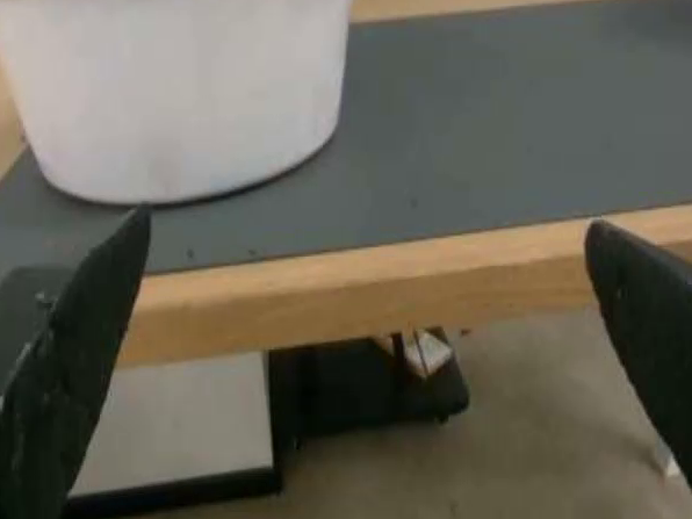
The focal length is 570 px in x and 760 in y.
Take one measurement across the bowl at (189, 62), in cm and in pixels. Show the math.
Real span ≈ 17.9 cm
Edge pixels: (7, 81), (346, 47)
Span in the image = sqrt((346 - 7)^2 + (81 - 47)^2) = 341 px
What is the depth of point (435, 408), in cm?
129.8
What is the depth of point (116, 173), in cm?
28.6
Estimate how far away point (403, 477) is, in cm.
120.5
